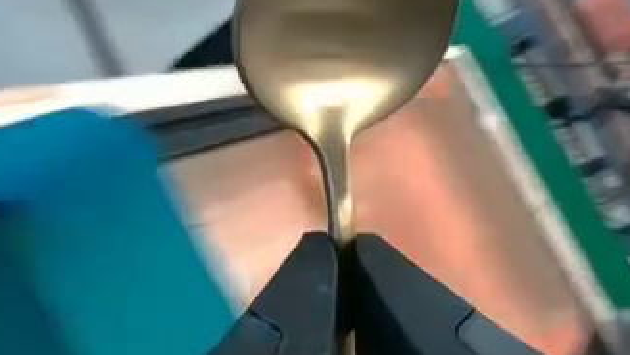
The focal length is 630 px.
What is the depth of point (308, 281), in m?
0.083
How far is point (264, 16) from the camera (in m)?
0.119
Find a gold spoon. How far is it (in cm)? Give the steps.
Position in the image: (385, 33)
Endpoints: (235, 17), (412, 96)
Span in the image = sqrt((412 - 235)**2 + (96 - 17)**2) = 194 px
Actual span ~ 3.7 cm
Depth = focal length * actual span / span in the image = 630 * 3.7 / 194 = 12.0 cm
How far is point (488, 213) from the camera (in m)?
0.416
